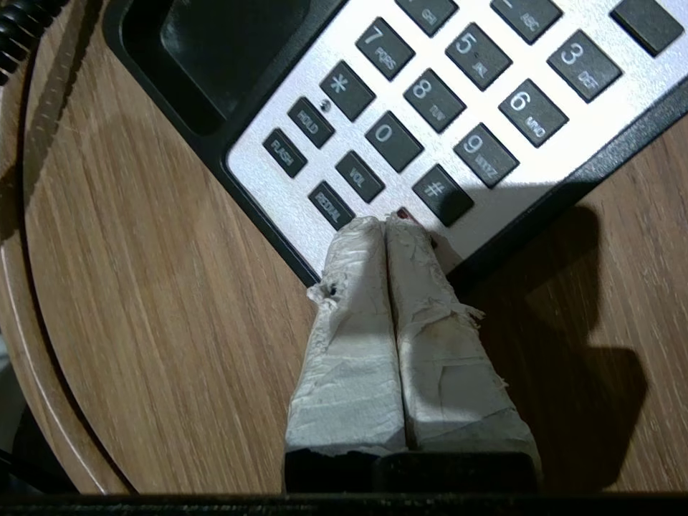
For the log: distance between the keys @ x=434, y=99 and the spot at x=196, y=344 in cm? No need to be exact. Digits only.
Answer: 14
For the log: distance between the spot at x=221, y=241 and the spot at x=535, y=388 in cm? No need to be exact. Digits only.
Answer: 13
For the log: distance between the spot at x=650, y=395 and the spot at x=102, y=230 in cm? No need to be exact. Digits only.
Answer: 22
For the log: distance between the spot at x=294, y=209 and the spot at x=662, y=441 in cm? No need to be exact. Digits only.
Answer: 14
Which is more close to camera, the keys @ x=434, y=99 or the spot at x=102, y=230?
Answer: keys @ x=434, y=99
